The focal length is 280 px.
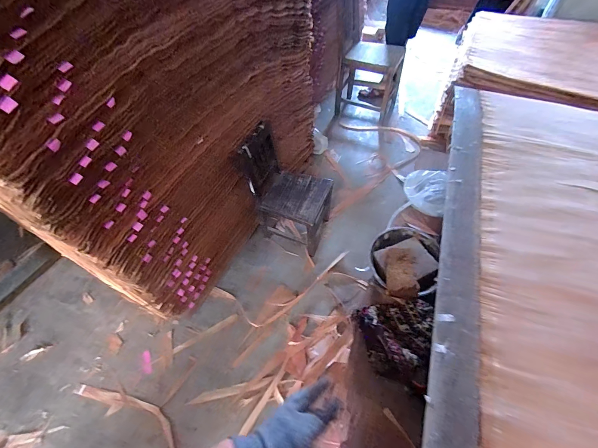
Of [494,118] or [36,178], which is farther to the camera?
[494,118]

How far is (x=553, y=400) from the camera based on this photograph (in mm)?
458

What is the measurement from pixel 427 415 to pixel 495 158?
67.9 centimetres

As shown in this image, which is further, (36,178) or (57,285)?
(57,285)

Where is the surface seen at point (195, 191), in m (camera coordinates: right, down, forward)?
(-0.400, -0.124, 1.090)

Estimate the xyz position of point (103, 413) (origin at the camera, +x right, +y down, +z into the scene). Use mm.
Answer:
(-791, 769, 1139)

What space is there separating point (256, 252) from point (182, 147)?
0.762m

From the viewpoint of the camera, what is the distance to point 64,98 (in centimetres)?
61.2

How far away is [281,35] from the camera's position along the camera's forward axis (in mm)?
1171

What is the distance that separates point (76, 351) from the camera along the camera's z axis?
1.318 meters

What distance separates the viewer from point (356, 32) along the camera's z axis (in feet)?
6.755

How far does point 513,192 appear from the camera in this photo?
714mm

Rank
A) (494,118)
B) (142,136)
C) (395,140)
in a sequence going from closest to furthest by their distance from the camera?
(142,136), (494,118), (395,140)

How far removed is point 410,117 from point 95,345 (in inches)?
101.37

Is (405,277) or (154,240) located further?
(154,240)

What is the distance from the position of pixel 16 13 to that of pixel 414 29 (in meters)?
2.453

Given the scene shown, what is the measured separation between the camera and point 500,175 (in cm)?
74.5

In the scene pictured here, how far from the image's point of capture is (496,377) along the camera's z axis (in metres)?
0.484

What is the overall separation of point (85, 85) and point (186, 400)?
1.181 metres

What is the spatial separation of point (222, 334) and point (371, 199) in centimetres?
119.2

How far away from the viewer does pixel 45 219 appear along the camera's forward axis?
2.212ft

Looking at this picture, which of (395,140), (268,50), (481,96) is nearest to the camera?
(481,96)

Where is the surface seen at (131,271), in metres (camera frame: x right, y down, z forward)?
(-0.576, 0.164, 0.962)
